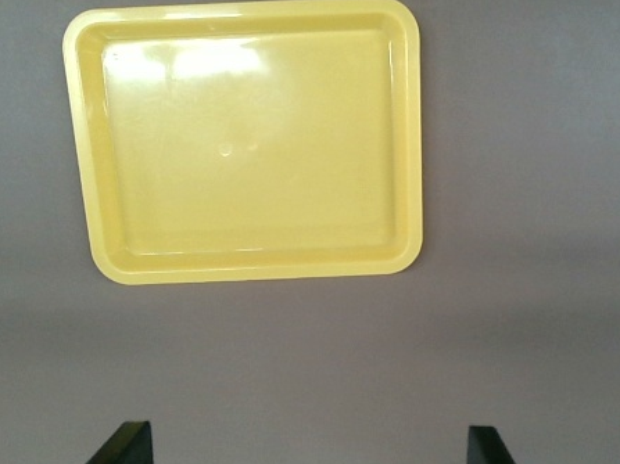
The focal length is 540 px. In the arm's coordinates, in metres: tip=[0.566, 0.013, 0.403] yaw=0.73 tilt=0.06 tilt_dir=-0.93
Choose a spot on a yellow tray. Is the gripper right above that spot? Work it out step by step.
Yellow tray: pixel (250, 130)
Spot straight below the gripper: (338, 229)
Offset right in the image: about -0.087 m
Offset up in the image: about 0.102 m
Image right, in the arm's axes = (cos(yaw), sin(yaw)) = (cos(0.73), sin(0.73)) = (0.745, 0.667)
Image up, in the arm's axes = (-sin(yaw), cos(yaw)) = (-0.667, 0.745)
Move = offset right * image right + offset up * image up = -0.087 * (0.745, 0.667) + 0.102 * (-0.667, 0.745) = (-0.133, 0.018) m
Goal = tip + move = (0.566, 0.013) + (-0.133, 0.018) = (0.433, 0.031) m
Length of the move = sqrt((-0.133)^2 + 0.018^2) = 0.134 m
Lined up (within 0.02 m)? 0.134 >= 0.02, so no
